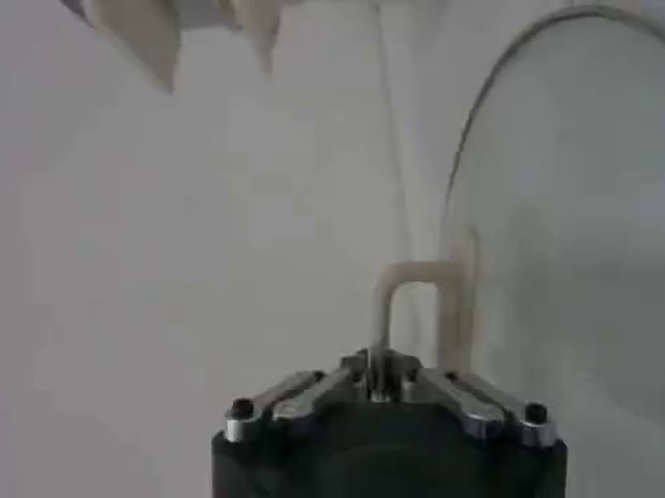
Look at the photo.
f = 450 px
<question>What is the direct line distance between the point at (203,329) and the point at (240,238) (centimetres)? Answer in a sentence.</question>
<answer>I'd say 12.0 centimetres.</answer>
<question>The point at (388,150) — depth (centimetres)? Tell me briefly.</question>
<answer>Depth: 54.2 centimetres.</answer>
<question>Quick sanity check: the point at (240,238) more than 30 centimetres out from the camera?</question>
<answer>yes</answer>
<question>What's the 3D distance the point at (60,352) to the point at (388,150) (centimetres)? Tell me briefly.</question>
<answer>About 47.0 centimetres, straight-line.</answer>
